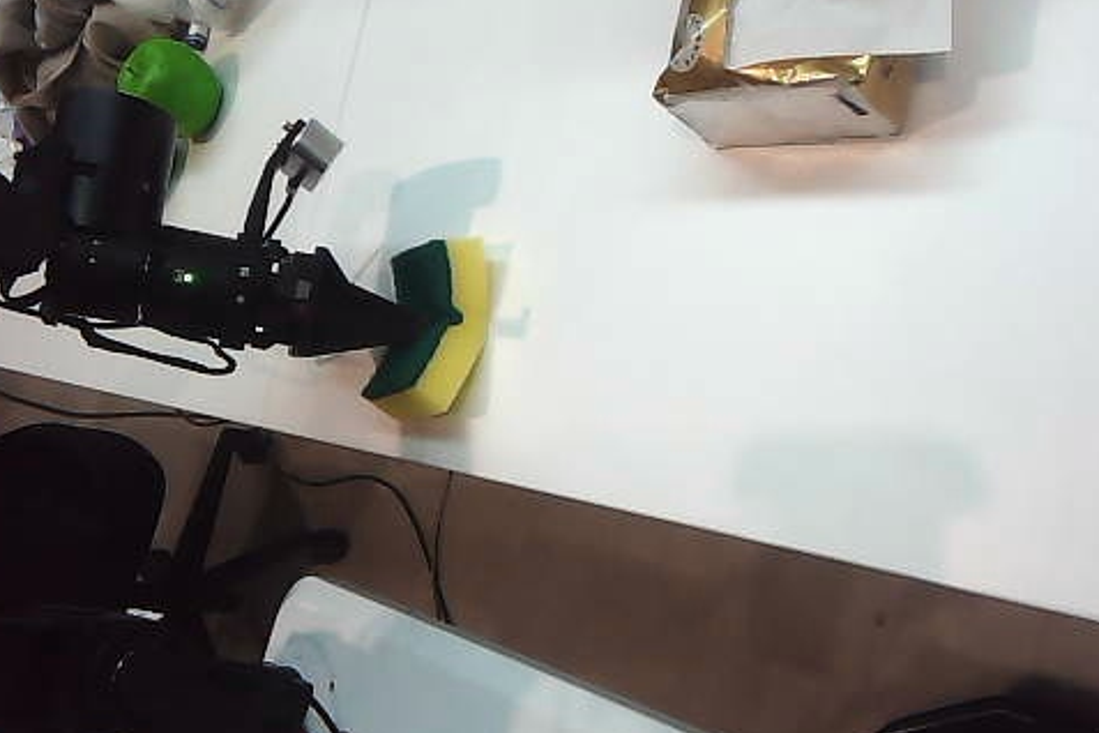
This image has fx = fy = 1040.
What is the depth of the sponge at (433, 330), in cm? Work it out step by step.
Physical size: about 10.8 cm
Edge pixels: (413, 419), (454, 239)
Apparent size = sqrt((454 - 413)^2 + (419 - 239)^2) = 185 px
Depth = focal length * physical size / apparent size = 1040 * 10.8 / 185 = 60.7 cm
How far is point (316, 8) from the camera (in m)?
0.825
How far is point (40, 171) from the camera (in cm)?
53.3
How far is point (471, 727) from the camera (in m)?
0.534
